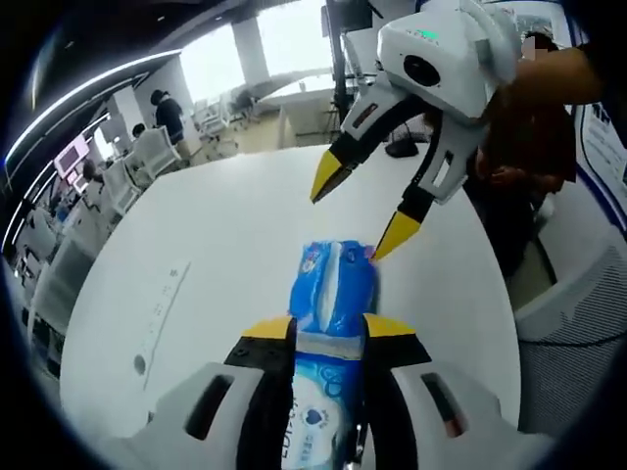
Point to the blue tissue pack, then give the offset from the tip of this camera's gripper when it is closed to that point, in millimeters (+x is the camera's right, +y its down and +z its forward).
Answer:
(333, 284), offset (14, 12, 97)

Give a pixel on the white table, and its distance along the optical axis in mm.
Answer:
(225,235), 391 mm

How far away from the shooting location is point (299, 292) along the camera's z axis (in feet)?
0.765

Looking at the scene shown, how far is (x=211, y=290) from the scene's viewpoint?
0.997ft

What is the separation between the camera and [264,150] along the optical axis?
2558 mm

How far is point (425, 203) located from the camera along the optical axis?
0.136 m

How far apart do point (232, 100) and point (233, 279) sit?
4471 millimetres

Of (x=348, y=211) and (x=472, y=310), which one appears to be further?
(x=348, y=211)

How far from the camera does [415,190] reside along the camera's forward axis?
0.448 feet

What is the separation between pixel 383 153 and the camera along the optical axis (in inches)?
20.96

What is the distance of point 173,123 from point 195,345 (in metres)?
3.174

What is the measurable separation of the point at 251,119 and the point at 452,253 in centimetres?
449.7

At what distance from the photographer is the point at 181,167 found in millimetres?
2326

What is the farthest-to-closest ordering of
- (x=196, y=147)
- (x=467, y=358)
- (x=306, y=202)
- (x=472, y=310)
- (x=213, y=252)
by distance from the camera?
(x=196, y=147) > (x=306, y=202) > (x=213, y=252) > (x=472, y=310) > (x=467, y=358)

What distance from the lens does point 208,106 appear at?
10.550 feet

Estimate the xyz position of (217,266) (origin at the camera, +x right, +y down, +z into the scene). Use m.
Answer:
(-0.190, 0.072, 0.338)

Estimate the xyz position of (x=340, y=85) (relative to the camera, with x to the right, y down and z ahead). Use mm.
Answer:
(71, -571, 697)

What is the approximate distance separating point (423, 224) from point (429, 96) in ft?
0.908

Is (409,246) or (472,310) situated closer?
(472,310)
